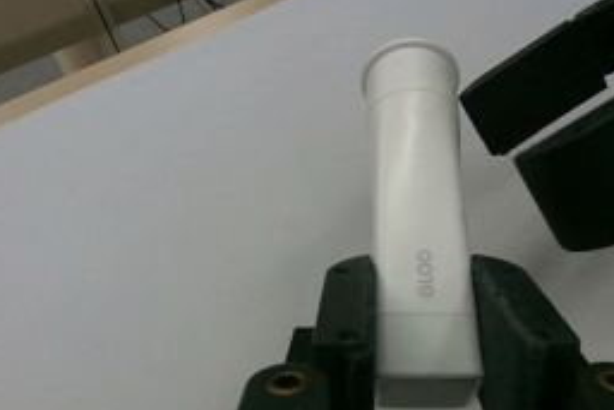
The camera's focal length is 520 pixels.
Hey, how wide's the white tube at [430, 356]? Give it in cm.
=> Approx. 1.6 centimeters
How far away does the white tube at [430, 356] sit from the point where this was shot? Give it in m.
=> Approx. 0.080 meters
